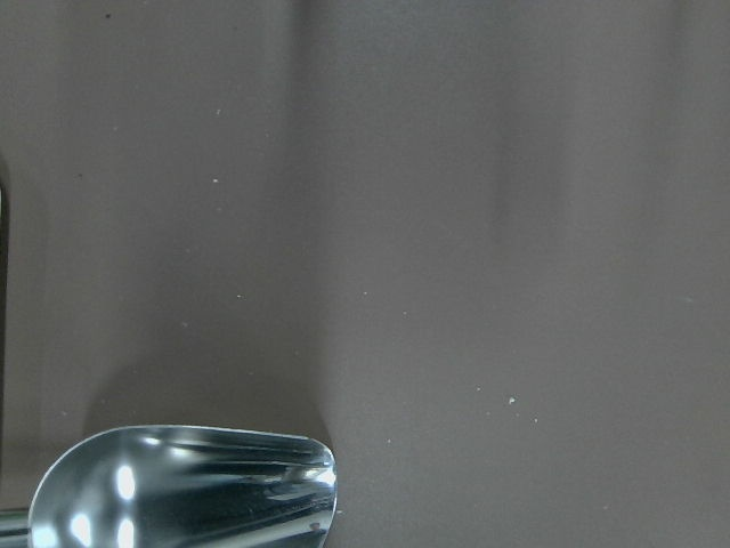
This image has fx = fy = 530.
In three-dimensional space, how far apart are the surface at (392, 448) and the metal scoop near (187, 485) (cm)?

11.1

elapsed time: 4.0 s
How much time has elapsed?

4.0 s

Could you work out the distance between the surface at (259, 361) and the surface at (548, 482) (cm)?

17.4

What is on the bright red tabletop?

The surface is actually grey-brown, not bright red, and a shiny metal object is on it.

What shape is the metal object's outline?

It has a rounded, elongated outline, like a scoop.

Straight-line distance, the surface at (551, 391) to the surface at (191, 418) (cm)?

20.1

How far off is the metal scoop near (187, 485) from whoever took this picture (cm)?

27.8

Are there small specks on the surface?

Yes, a few pale ones.

